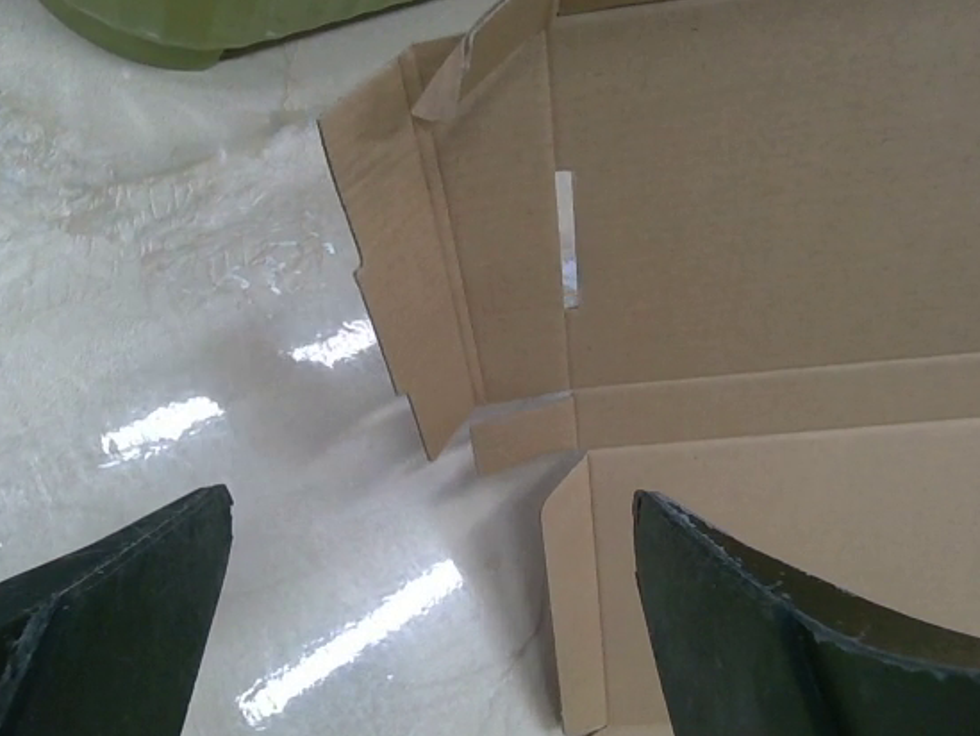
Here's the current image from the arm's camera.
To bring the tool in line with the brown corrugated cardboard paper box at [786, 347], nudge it right.
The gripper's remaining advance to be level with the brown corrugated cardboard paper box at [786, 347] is 8.0 centimetres.
